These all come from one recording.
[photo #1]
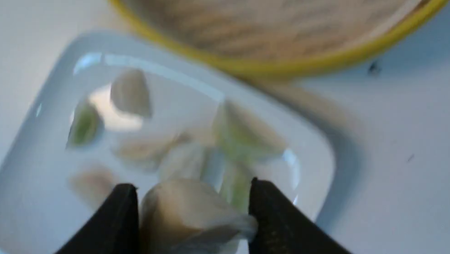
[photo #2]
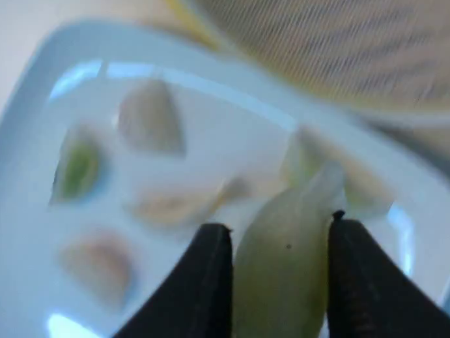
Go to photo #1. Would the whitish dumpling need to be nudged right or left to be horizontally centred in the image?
right
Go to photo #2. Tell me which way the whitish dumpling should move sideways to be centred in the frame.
right
